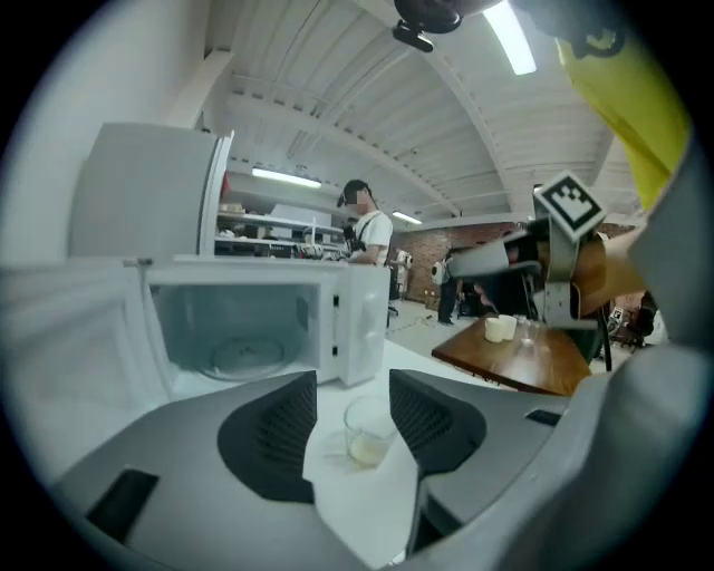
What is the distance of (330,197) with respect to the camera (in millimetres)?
4010

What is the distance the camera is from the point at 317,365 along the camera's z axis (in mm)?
334

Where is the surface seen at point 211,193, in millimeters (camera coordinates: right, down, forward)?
(-504, -322, 432)

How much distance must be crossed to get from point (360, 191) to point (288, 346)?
1165 mm

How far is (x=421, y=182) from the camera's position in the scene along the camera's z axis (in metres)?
2.968

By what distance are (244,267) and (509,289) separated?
0.354 meters

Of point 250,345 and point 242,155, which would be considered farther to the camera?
point 242,155

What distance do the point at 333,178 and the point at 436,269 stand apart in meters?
2.940

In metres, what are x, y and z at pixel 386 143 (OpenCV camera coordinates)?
(0.445, -2.174, 2.092)

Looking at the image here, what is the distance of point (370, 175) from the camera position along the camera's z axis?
10.210ft

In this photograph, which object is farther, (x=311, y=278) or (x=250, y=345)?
(x=250, y=345)

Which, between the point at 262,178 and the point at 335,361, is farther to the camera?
the point at 262,178

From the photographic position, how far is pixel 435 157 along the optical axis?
88.48 inches

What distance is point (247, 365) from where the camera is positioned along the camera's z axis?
12.42 inches

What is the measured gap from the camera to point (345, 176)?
3221mm

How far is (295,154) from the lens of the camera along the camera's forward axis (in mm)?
2435

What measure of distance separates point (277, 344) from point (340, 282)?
0.907 ft

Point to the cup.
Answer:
(367, 429)
